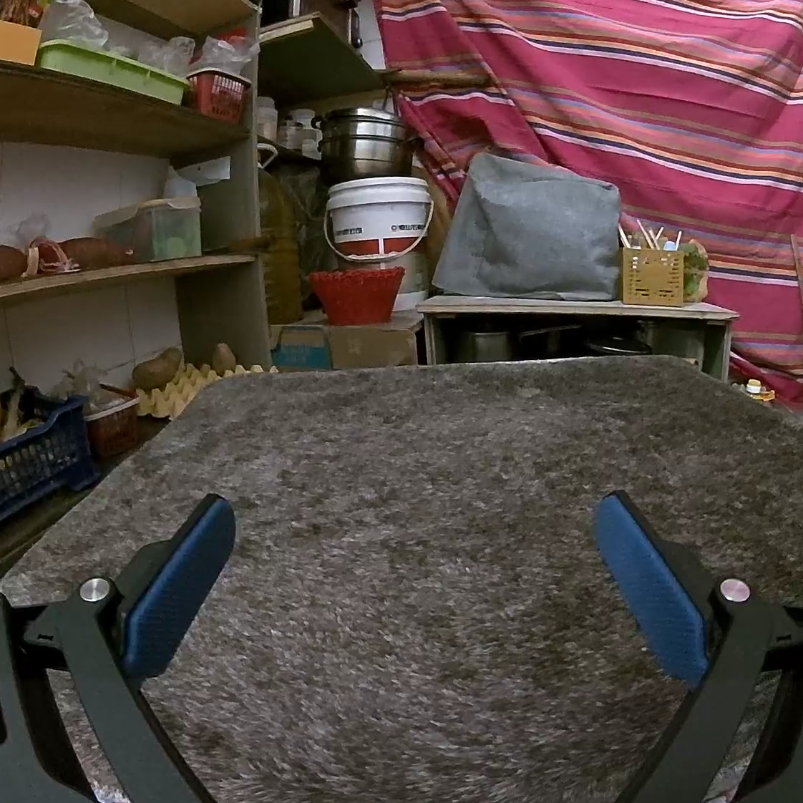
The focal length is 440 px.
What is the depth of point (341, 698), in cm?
15.4
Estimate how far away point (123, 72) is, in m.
0.479
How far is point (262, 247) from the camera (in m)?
0.913
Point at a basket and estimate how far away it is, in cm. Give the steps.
Location: (355, 298)
Opposite edges: (319, 299), (396, 294)
Span in the image = sqrt((396 - 319)**2 + (299 - 294)**2) = 77 px
Real span ~ 18.1 cm
Distance from the camera = focal length * real span / span in the image = 440 * 18.1 / 77 = 103.4 cm
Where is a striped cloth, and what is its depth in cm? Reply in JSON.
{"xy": [685, 68], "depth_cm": 94.0}
